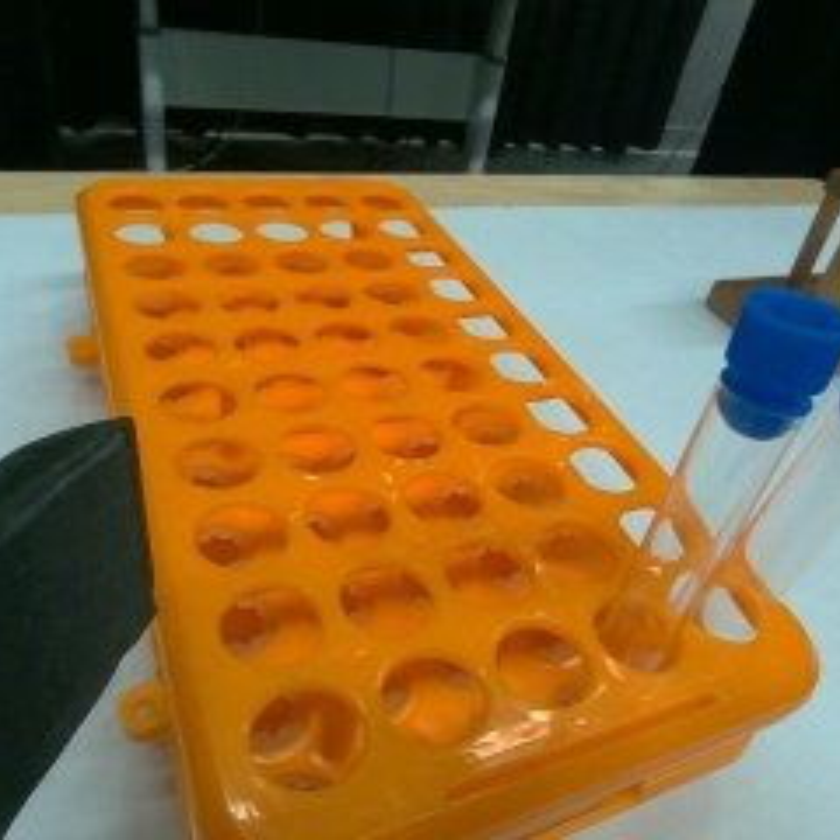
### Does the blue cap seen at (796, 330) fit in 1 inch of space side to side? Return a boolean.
True

